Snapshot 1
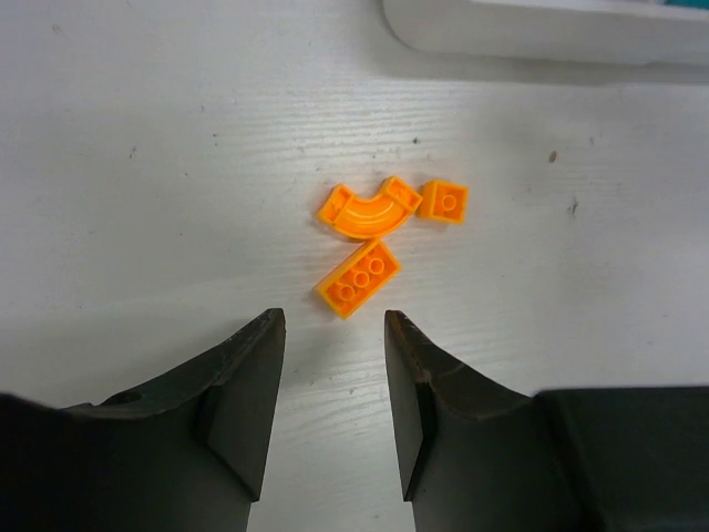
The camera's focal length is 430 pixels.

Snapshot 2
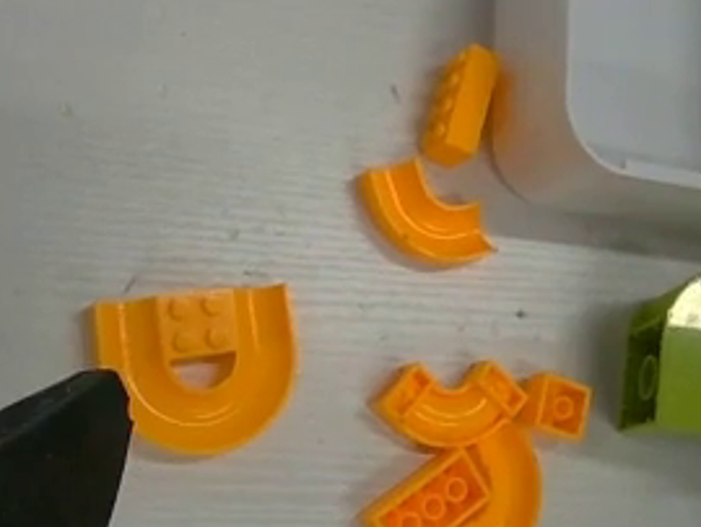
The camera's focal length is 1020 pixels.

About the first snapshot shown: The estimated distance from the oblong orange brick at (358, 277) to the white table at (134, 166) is 91 mm.
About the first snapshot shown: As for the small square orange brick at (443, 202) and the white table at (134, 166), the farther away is the small square orange brick.
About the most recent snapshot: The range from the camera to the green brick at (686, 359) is 273 mm.
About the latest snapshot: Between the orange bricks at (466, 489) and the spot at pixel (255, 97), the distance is 118 mm.
